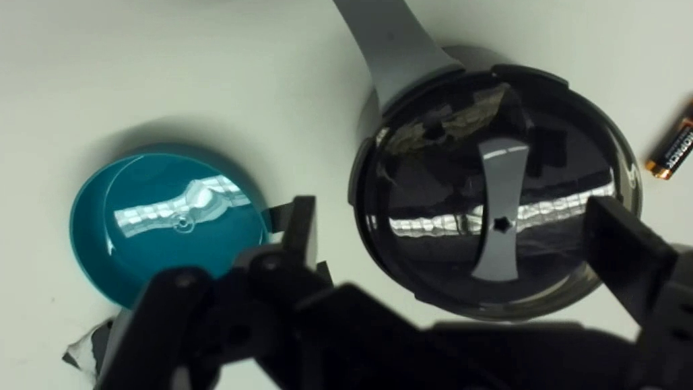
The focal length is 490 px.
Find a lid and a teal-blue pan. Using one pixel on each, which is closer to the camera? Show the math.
Lid: at (438, 254), depth: about 20.0 cm
Teal-blue pan: at (174, 242), depth: about 31.2 cm
Compare the depths: 20.0 < 31.2
Answer: lid
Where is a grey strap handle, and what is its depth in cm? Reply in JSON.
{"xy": [504, 195], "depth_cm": 18.9}
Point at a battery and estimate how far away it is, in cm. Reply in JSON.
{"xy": [685, 138], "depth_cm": 28.0}
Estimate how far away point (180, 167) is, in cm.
29.2
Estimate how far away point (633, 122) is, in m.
0.29
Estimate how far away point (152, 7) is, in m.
0.26
